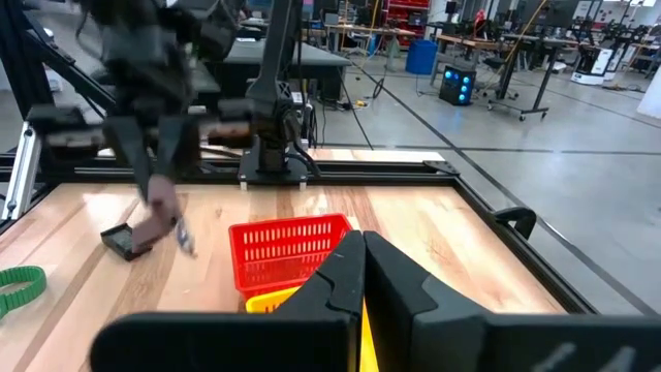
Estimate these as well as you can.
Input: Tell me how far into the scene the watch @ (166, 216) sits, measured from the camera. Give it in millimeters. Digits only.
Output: 275
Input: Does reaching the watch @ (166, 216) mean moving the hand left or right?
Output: left
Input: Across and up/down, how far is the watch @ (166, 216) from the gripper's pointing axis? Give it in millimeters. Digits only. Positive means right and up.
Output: -146, -63
